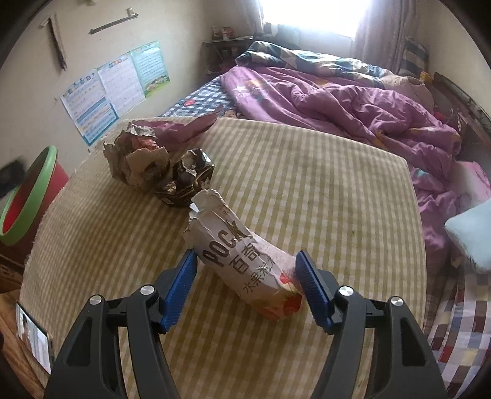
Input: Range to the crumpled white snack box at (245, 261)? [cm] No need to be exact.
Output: Maybe 11cm.
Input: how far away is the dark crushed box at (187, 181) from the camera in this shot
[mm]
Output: Roughly 153mm from the viewpoint.
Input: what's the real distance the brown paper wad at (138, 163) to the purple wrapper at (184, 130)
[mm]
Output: Estimated: 76mm.
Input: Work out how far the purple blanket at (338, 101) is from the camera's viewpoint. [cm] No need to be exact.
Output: Somewhere near 67cm.
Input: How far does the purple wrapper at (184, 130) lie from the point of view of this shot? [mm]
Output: Close to 208mm.
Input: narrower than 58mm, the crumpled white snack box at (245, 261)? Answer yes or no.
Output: Yes
